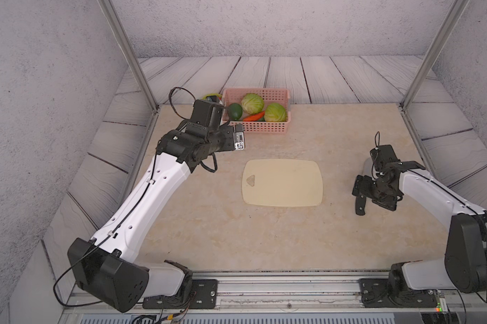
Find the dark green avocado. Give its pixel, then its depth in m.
(233, 110), 1.168 m
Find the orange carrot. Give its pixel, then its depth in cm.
(255, 117), 117.5 cm
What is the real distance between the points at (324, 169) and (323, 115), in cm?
29.0
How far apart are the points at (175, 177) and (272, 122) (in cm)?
63.6
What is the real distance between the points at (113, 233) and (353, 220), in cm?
73.1
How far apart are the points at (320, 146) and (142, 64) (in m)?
0.810
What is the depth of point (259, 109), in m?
1.155
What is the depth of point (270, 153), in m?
1.067
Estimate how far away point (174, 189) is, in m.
0.496
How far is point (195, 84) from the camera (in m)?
1.178
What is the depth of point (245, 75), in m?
1.148
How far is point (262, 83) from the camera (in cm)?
118.1
